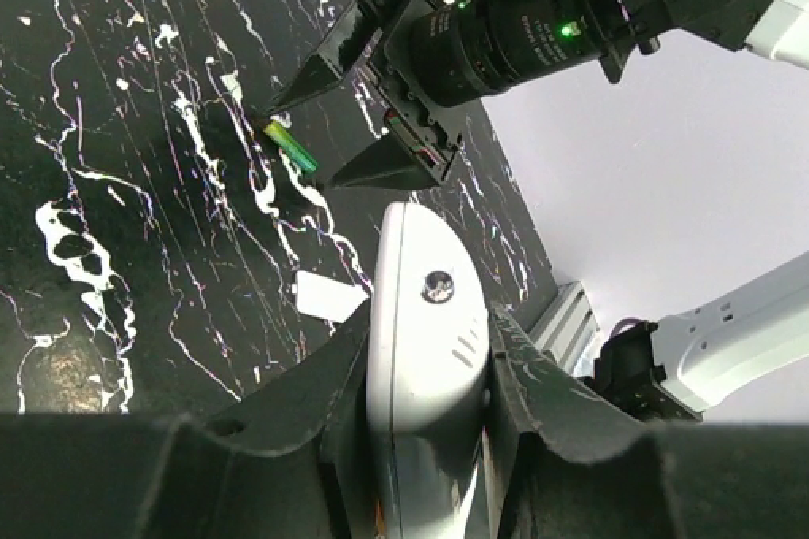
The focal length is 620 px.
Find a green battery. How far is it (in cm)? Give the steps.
Position in the image: (273, 132)
Endpoints: (269, 125), (315, 171)
Size in the image = √((315 - 269)² + (171 - 125)²) = 65 px
Actual size ≈ 4.4 cm
Distance = focal length · actual size / size in the image = 620 · 4.4 / 65 = 42.0 cm
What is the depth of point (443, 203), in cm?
58.2
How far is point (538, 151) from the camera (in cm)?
82.5
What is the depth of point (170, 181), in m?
0.322
